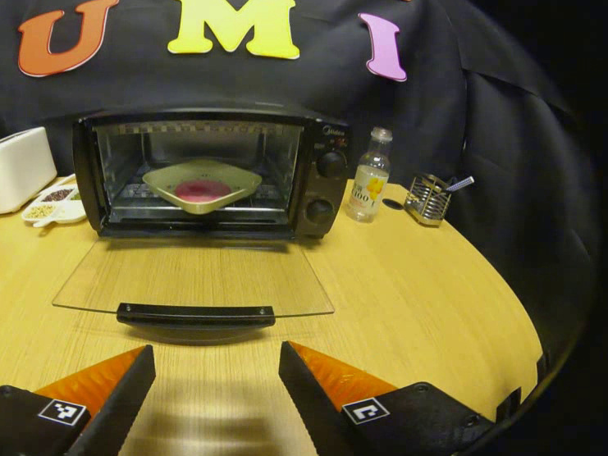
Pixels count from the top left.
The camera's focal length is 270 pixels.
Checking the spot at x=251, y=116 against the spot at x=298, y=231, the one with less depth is the spot at x=251, y=116.
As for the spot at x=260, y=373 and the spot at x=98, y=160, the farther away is the spot at x=98, y=160.
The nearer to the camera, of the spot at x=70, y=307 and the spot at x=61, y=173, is the spot at x=70, y=307.
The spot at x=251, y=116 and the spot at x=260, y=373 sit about 0.273m from each other.
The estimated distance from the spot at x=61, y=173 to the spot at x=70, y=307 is 0.514m.
